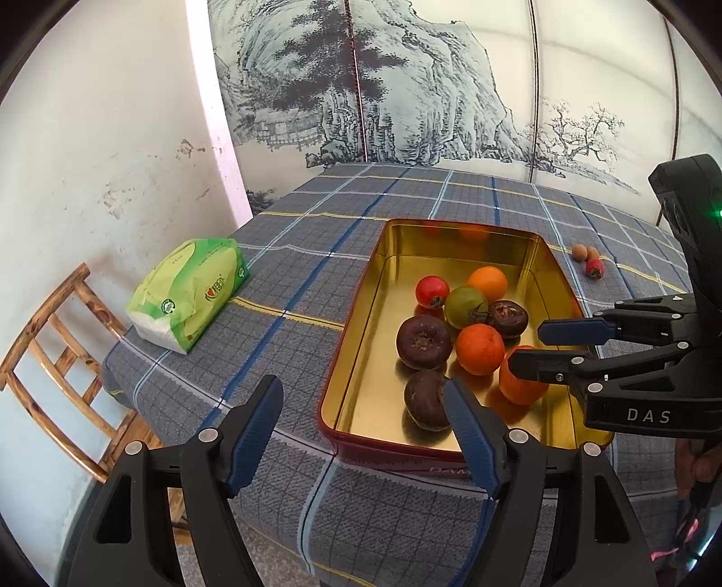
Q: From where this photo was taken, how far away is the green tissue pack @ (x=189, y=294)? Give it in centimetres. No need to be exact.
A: It's 24 centimetres away.
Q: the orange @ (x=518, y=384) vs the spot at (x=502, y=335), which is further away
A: The spot at (x=502, y=335) is farther.
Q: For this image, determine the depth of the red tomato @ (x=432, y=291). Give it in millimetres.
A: It's roughly 235 millimetres from the lens.
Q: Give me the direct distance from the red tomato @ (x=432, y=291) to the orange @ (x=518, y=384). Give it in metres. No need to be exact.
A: They're about 0.11 metres apart.
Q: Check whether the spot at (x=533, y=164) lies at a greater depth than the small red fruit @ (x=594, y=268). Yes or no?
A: Yes
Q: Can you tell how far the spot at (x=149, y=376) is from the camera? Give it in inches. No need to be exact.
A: 8 inches or so.
